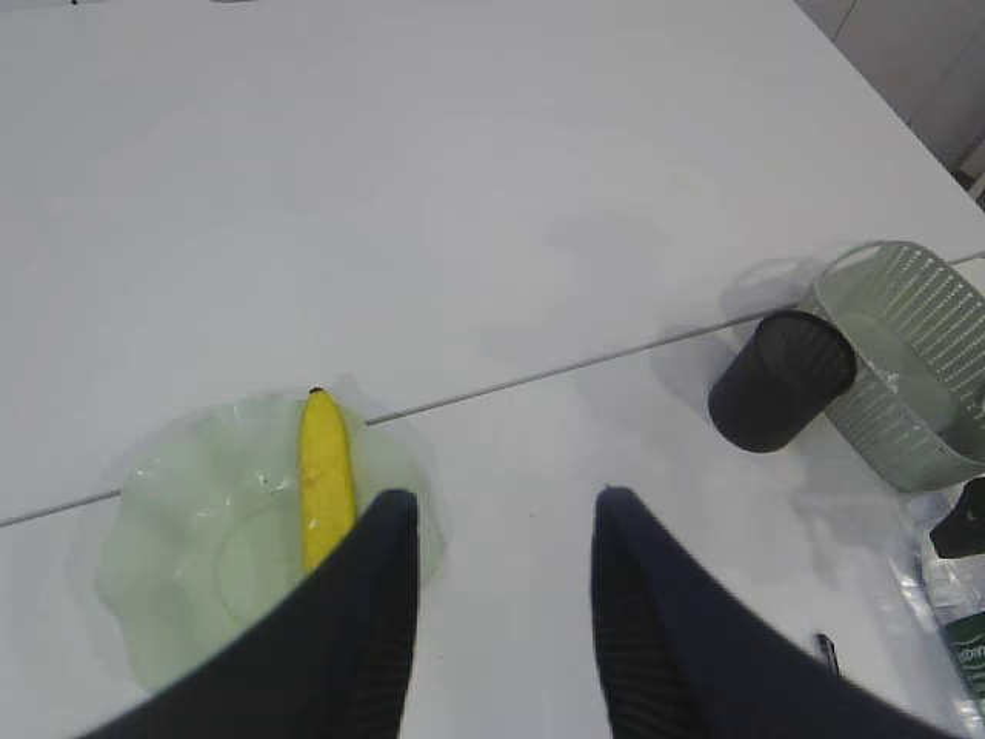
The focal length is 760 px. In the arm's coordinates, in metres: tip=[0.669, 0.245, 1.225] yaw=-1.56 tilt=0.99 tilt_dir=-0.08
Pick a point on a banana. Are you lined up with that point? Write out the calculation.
Banana: at (323, 476)
Spot straight below the gripper: below the image
Offset right in the image ≈ -0.068 m
Offset up in the image ≈ 0.191 m
Image right, in the arm's axes = (cos(yaw), sin(yaw)) = (cos(-1.56), sin(-1.56)) = (0.011, -1.000)
Image up, in the arm's axes = (-sin(yaw), cos(yaw)) = (1.000, 0.011)
Move = offset right × image right + offset up × image up = -0.068 × (0.011, -1.000) + 0.191 × (1.000, 0.011) = (0.190, 0.070) m
New position = tip + move = (0.669, 0.245) + (0.190, 0.070) = (0.859, 0.315) m
Length of the move = √(0.190² + 0.070²) = 0.202 m
Lined up (within 0.02 m)? 0.202 ≥ 0.02, so no
